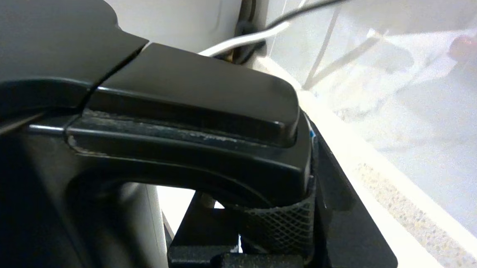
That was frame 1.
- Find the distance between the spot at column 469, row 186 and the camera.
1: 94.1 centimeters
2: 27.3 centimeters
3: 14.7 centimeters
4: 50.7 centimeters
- 2: 27.3 centimeters
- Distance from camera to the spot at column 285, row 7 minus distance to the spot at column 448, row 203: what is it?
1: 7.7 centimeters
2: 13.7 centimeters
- 2: 13.7 centimeters
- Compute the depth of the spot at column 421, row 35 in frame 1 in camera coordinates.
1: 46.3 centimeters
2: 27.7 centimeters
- 2: 27.7 centimeters
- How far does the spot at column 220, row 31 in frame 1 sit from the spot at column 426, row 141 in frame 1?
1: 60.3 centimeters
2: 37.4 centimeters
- 2: 37.4 centimeters
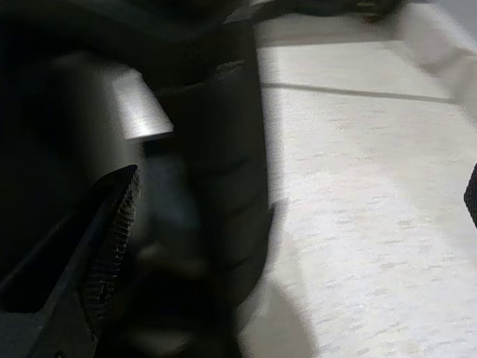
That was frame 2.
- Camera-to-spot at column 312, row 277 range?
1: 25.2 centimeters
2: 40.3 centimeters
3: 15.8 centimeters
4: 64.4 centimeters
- 1: 25.2 centimeters
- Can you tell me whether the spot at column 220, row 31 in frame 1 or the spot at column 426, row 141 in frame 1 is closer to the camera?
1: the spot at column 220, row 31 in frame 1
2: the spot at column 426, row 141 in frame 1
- 2: the spot at column 426, row 141 in frame 1
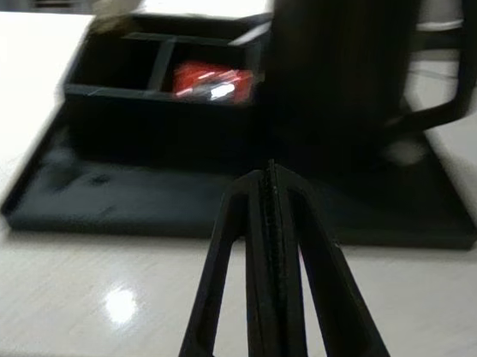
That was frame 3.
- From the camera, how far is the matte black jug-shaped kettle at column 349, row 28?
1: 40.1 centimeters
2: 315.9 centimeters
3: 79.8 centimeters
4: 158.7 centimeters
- 1: 40.1 centimeters
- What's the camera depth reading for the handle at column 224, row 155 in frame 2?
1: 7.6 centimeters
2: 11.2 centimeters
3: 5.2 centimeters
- 2: 11.2 centimeters
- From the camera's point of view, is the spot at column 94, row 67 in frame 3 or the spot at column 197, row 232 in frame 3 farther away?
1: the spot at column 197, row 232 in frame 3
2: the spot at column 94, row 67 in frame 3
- 2: the spot at column 94, row 67 in frame 3
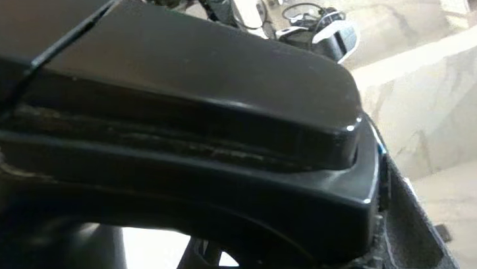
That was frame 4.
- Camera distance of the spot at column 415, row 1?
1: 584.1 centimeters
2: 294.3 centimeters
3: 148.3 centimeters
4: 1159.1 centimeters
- 3: 148.3 centimeters
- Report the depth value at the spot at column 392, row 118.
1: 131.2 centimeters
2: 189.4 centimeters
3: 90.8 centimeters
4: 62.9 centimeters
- 1: 131.2 centimeters
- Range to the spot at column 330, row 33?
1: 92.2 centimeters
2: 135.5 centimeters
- 1: 92.2 centimeters
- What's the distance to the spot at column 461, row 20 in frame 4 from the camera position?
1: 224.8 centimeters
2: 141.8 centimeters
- 2: 141.8 centimeters
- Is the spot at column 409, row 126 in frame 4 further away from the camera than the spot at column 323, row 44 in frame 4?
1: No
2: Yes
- 2: Yes
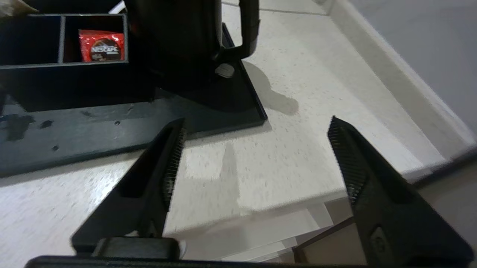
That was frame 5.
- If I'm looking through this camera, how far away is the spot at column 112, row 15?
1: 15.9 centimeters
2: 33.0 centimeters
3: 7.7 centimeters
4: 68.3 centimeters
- 2: 33.0 centimeters
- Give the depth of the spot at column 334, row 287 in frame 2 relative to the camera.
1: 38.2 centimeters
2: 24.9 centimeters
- 2: 24.9 centimeters
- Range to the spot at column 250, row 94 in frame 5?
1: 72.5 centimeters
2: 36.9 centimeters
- 2: 36.9 centimeters
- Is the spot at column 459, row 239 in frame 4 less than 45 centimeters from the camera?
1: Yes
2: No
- 2: No
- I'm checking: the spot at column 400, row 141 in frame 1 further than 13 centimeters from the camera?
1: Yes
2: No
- 1: Yes
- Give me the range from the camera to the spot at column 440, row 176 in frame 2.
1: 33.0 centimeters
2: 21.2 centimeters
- 1: 33.0 centimeters
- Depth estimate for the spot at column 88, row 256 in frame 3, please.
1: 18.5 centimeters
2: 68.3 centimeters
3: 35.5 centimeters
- 3: 35.5 centimeters
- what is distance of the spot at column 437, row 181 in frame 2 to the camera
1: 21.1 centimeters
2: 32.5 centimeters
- 2: 32.5 centimeters
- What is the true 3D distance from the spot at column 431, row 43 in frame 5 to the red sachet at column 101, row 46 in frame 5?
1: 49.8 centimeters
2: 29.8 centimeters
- 1: 49.8 centimeters
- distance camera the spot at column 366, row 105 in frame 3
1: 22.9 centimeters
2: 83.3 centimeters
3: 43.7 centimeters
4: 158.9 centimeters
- 3: 43.7 centimeters
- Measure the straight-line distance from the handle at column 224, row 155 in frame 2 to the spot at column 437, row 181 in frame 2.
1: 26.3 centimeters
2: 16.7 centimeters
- 1: 26.3 centimeters
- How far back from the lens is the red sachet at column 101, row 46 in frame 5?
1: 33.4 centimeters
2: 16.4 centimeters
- 1: 33.4 centimeters
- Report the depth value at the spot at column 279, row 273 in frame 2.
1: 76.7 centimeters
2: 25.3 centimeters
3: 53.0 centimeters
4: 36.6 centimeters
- 2: 25.3 centimeters
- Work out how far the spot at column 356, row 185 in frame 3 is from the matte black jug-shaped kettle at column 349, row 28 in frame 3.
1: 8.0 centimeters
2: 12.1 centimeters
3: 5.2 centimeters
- 2: 12.1 centimeters
